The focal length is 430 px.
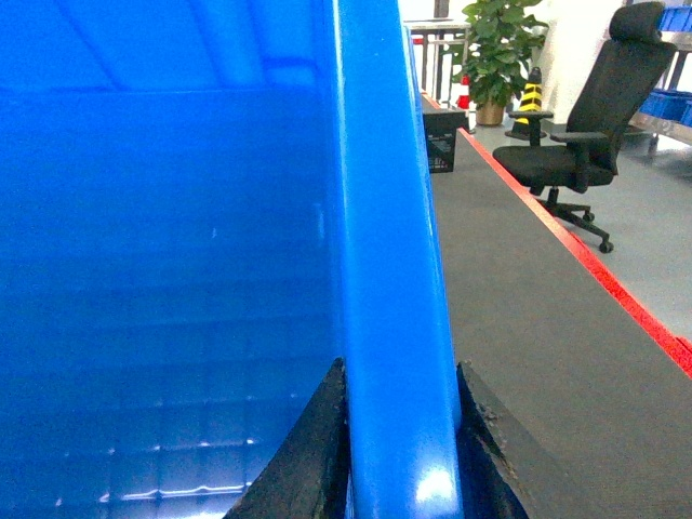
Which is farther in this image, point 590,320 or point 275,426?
point 590,320

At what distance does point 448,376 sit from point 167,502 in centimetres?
19.3

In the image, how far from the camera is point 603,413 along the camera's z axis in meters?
0.420

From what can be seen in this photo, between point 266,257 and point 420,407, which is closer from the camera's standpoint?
point 420,407

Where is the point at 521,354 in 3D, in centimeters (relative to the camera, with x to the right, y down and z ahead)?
(19.1, 9.8, 49.6)

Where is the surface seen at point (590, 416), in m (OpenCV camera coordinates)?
(0.228, 0.143, 0.416)

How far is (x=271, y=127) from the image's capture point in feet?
0.844

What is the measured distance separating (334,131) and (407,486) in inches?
2.53

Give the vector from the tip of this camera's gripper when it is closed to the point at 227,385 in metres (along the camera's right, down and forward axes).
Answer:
(-0.072, 0.035, 0.114)

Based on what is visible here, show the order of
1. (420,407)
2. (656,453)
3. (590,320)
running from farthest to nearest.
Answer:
1. (590,320)
2. (656,453)
3. (420,407)

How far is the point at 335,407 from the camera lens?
0.254 ft

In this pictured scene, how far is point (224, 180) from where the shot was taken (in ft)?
0.820

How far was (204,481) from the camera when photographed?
0.207 meters

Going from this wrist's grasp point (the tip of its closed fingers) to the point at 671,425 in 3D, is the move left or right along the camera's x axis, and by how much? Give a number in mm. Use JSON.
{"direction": "right", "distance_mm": 287}

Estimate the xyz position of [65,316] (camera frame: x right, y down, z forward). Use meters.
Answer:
(-0.152, 0.025, 0.227)

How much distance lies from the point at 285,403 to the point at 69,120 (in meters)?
0.210

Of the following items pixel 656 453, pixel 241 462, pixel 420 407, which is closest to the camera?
pixel 420 407

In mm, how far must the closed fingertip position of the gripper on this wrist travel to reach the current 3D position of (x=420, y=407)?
30

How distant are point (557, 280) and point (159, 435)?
22.69 inches

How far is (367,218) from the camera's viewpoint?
79mm

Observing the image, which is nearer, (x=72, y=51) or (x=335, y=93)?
(x=335, y=93)

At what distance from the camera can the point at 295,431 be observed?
73mm

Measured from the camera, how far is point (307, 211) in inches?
9.54

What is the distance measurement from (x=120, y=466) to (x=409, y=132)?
0.212 m

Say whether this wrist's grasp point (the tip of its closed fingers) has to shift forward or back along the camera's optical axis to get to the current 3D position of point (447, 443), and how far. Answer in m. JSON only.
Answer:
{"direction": "back", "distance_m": 0.030}

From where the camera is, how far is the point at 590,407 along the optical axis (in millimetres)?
427

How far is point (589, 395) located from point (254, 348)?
14.70 inches
